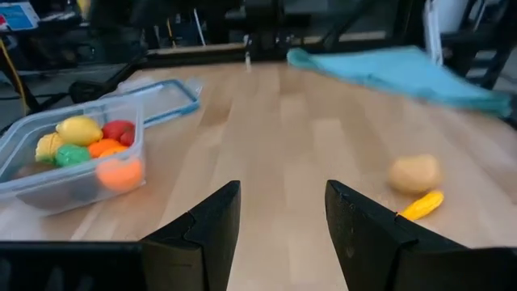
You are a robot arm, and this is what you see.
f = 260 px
Query: The tupperware located at (77, 153): still ahead of the fingertips after they advance 40 centimetres in the direction they face?
Result: no
Query: Relative to the gripper, how far over to the left or right is the tupperware located at (77, 153)? Roughly is fine. Say it as you would aloud.
Result: twenty-three centimetres to the left
